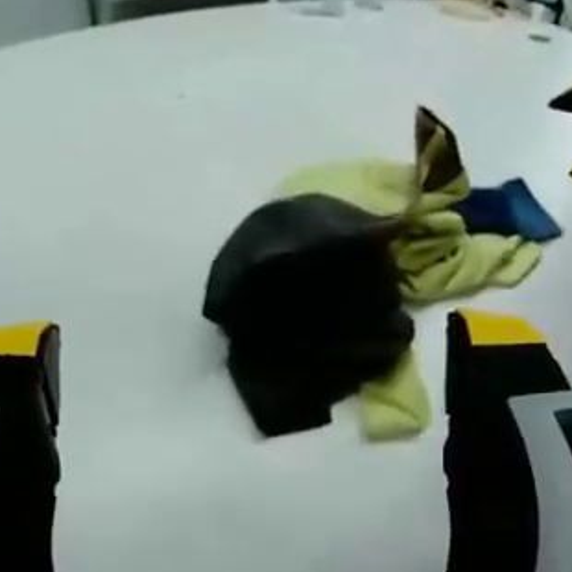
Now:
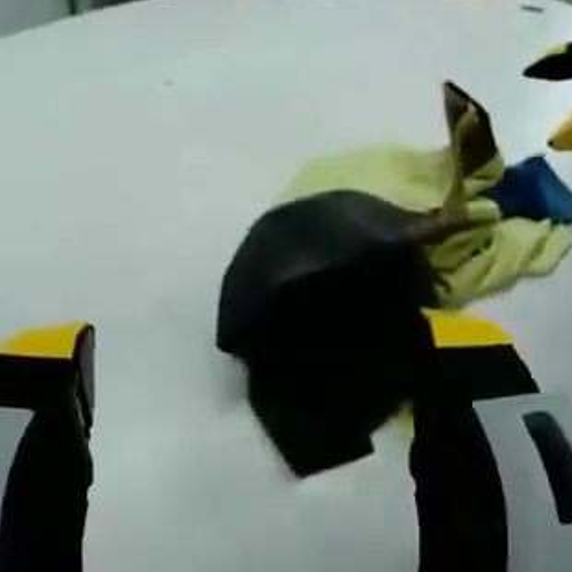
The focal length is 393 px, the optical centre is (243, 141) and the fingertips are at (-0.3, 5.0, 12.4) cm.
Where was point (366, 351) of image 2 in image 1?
[329, 331]
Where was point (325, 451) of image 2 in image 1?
[290, 417]
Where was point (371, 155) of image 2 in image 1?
[347, 166]
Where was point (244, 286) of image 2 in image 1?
[231, 266]
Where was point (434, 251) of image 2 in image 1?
[400, 254]
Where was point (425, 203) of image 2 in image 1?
[387, 209]
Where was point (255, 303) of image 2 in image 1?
[237, 279]
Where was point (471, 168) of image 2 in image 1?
[439, 184]
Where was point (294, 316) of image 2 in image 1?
[267, 291]
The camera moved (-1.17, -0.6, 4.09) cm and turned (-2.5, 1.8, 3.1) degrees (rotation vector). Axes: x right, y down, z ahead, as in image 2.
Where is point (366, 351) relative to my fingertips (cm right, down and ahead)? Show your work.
Match in image 1: (329, 331)
Lens distortion: too large to triangulate
Estimated depth ≈ 16.0 cm
Right of the camera ≈ 5.8 cm
Down from the camera ≈ 9.9 cm
Offset = (right, down, depth) − fingertips = (5.8, 9.9, 16.0) − (-0.3, 5.0, 12.4) = (6.1, 4.9, 3.6) cm
Between the fingers? no
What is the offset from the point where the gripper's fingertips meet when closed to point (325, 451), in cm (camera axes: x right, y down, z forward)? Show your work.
Match in image 1: (290, 417)
Lens distortion: too large to triangulate
Estimated depth ≈ 13.5 cm
Right of the camera ≈ 3.7 cm
Down from the camera ≈ 14.2 cm
Offset = (right, down, depth) − fingertips = (3.7, 14.2, 13.5) − (-0.3, 5.0, 12.4) = (4.0, 9.2, 1.1) cm
Between the fingers? no
